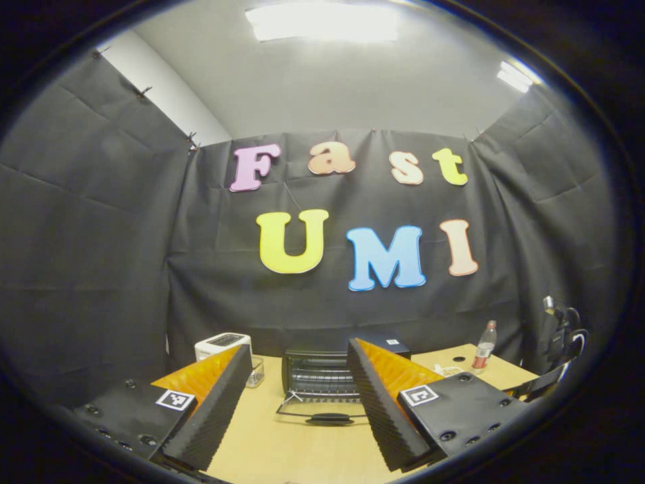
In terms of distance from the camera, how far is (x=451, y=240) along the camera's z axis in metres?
1.00

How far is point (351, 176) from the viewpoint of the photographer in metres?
1.12

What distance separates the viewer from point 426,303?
90.3 centimetres

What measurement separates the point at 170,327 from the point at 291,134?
1538 millimetres

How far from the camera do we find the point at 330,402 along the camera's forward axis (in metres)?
0.48

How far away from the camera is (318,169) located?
1.15m

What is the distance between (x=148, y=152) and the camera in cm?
84.6

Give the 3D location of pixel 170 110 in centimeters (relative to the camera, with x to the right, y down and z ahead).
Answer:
(-131.7, -140.5, 123.1)

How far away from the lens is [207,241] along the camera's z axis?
1025 millimetres

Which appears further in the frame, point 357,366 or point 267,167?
point 267,167

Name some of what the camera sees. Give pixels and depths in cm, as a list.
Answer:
- oven [326,374]: 61.8 cm

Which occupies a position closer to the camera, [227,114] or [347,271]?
[347,271]

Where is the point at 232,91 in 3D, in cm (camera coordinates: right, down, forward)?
(-91.6, -195.0, 169.8)

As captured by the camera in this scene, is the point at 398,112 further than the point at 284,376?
Yes

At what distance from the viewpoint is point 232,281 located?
95.9 centimetres

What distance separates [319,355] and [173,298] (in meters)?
0.87

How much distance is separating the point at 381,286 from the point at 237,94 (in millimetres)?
2575

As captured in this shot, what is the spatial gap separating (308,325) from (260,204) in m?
0.73
